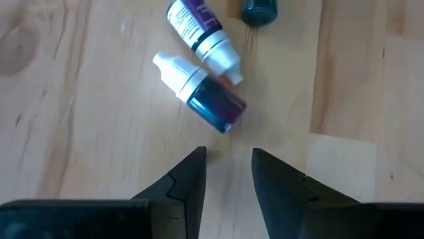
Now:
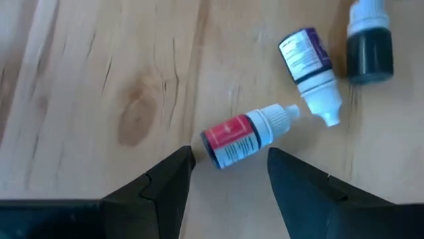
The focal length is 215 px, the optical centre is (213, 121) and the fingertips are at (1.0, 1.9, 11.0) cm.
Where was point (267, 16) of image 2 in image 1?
out of view
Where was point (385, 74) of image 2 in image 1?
[270, 12]
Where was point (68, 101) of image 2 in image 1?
out of view
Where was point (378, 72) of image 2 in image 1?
[266, 6]
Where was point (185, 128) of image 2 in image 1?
[73, 58]
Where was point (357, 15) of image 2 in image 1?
out of view
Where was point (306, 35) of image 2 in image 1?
out of view
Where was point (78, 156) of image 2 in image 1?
out of view
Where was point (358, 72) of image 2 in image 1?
[248, 6]
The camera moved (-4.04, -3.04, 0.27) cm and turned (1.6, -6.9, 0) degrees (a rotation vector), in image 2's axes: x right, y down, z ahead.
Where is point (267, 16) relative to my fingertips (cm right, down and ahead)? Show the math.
In image 1: out of view, so can't triangulate
Depth ≈ 11.5 cm
Right of the camera = (x − centre x) × depth ÷ focal length = (267 − 213) × 11.5 ÷ 215 = 2.9 cm
Down from the camera = (y − centre y) × depth ÷ focal length = (16 − 121) × 11.5 ÷ 215 = -5.6 cm
From the fingertips = (right, down, depth) − fingertips = (2.9, -5.6, 11.5) − (1.0, 1.9, 11.0) = (1.9, -7.5, 0.5) cm
Is that point where the fingertips would close? no
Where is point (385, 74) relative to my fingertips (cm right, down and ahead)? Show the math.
In image 1: (270, 12)
Lens distortion: small
Without the rotation = (270, 12) rotated by (-1.6, 6.9, 0) degrees = (298, 15)
Parallax in x = 298 − 385 = -87 px
Pixels from centre = 298 − 213 = 85 px
Depth = (focal length × move right − pixels from centre × move ahead) ÷ parallax = (215 × (-4.04) − 85 × 0.27) ÷ (-87) = (-868.6 − 22.95) ÷ (-87) = -891.55 ÷ (-87) = 10.2 cm
Right of the camera = (x − centre x) × depth ÷ focal length = (385 − 213) × 10.2 ÷ 215 = 8.2 cm
Down from the camera = (y − centre y) × depth ÷ focal length = (74 − 121) × 10.2 ÷ 215 = -2.2 cm
From the fingertips = (right, down, depth) − fingertips = (8.2, -2.2, 10.2) − (1.0, 1.9, 11.0) = (7.2, -4.1, -0.8) cm
Is that point where the fingertips would close? no
